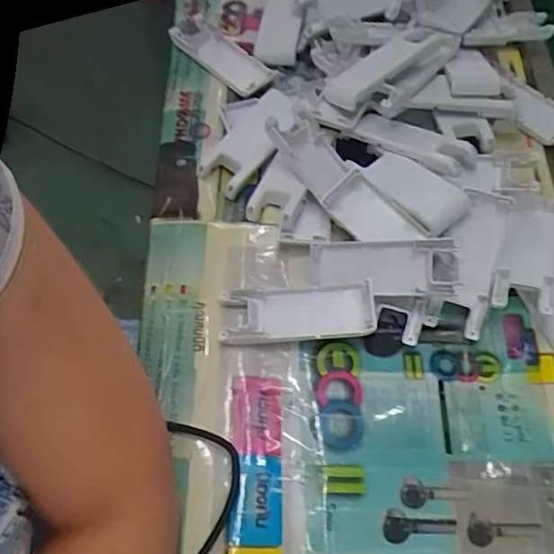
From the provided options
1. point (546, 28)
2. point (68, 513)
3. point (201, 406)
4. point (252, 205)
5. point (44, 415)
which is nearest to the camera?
point (44, 415)

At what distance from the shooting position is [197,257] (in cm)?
43.2

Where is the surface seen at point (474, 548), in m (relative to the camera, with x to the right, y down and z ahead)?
(0.118, 0.162, 0.345)

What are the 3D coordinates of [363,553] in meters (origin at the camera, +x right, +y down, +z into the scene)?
(0.052, 0.164, 0.343)

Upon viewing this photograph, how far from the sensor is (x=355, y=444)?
0.371 m

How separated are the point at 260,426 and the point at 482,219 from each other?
220mm

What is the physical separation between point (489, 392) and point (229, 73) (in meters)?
0.347

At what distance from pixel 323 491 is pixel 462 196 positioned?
0.231m

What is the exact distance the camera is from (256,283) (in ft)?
1.393

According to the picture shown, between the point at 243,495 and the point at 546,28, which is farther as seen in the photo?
the point at 546,28

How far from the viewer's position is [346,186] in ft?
1.428

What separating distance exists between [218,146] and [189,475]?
0.860 feet

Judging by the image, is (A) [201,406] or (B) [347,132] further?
(B) [347,132]

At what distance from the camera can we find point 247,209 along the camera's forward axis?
0.452 metres

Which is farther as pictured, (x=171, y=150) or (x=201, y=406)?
(x=171, y=150)

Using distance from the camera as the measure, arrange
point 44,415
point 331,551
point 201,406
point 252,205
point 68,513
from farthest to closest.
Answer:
point 252,205, point 201,406, point 331,551, point 68,513, point 44,415

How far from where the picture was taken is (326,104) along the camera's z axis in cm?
47.9

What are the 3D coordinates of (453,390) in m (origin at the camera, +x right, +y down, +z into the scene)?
(0.120, 0.077, 0.391)

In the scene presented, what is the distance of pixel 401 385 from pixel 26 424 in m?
0.240

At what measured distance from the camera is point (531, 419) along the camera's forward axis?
0.382m

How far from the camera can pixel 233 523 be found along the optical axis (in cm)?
34.2

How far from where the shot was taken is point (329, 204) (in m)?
0.431

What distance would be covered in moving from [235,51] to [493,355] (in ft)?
1.139
